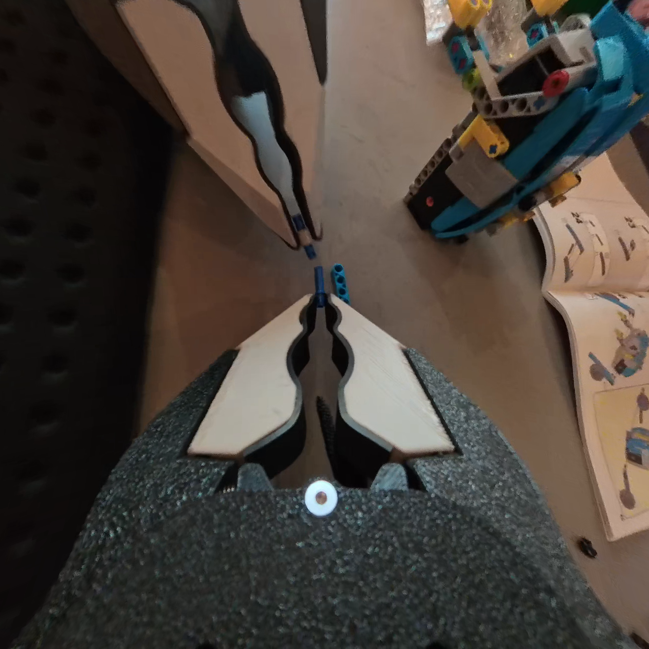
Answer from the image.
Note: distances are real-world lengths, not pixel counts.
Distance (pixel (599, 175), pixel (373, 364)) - 0.359 m
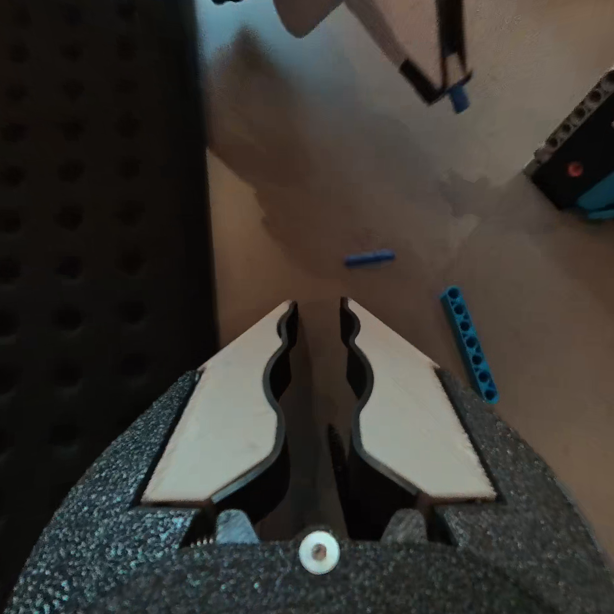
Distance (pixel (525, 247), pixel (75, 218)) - 0.210 m
